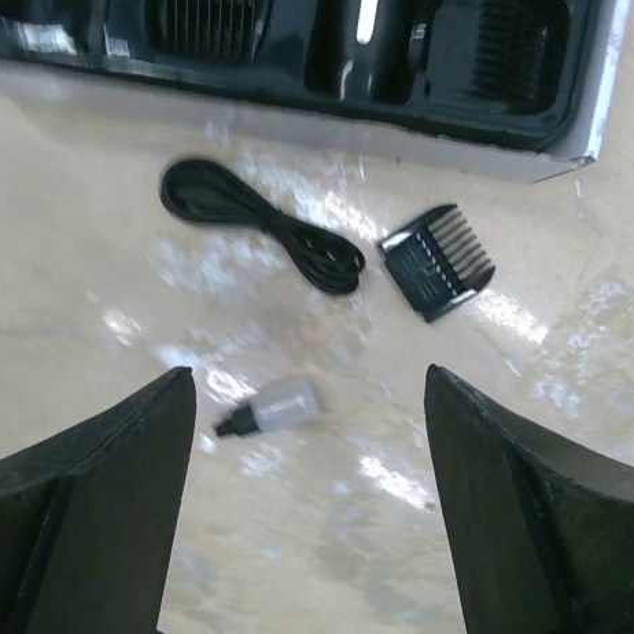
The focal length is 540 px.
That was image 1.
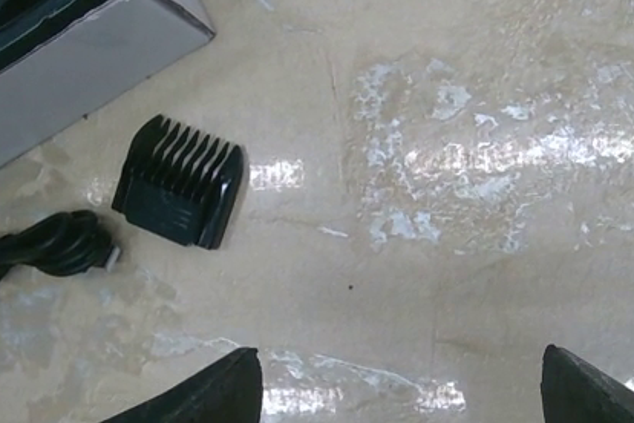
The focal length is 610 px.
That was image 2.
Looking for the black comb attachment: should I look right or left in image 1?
right

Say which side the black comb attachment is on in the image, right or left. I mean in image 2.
left

